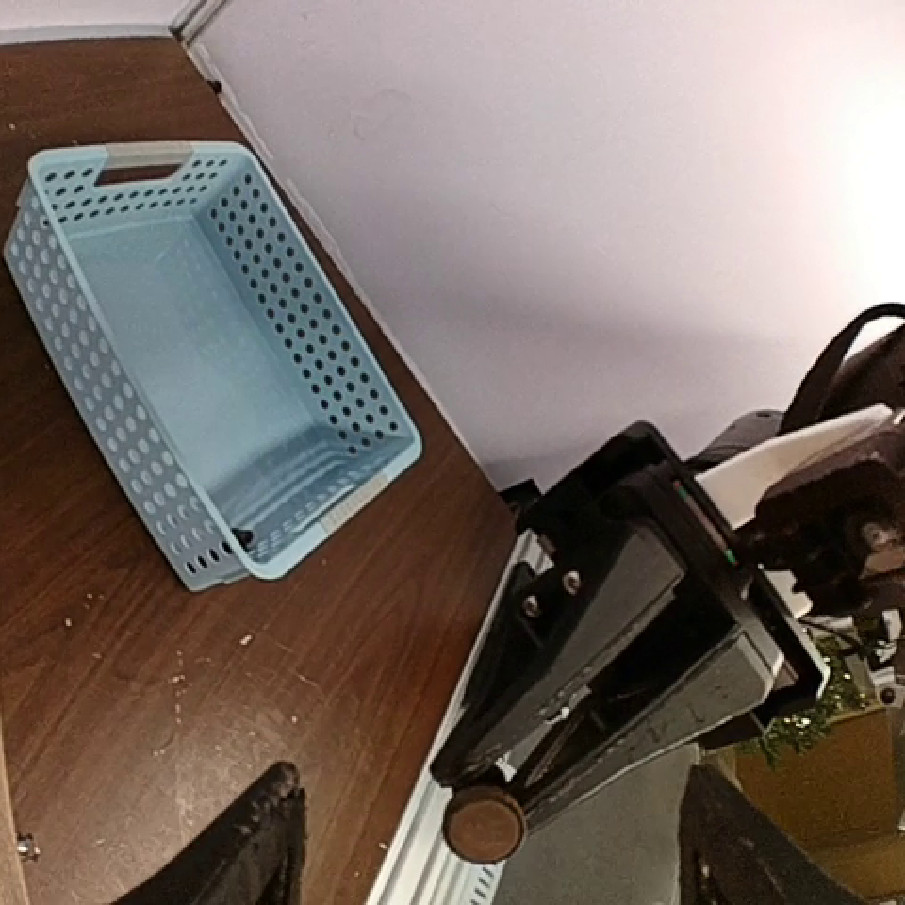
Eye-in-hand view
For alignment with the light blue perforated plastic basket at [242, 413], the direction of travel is left.
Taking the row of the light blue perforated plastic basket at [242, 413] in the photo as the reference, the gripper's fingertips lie below it.
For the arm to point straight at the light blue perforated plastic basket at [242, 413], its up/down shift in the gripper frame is 6.2 centimetres down.
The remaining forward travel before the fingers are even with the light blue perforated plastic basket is 37.1 centimetres.
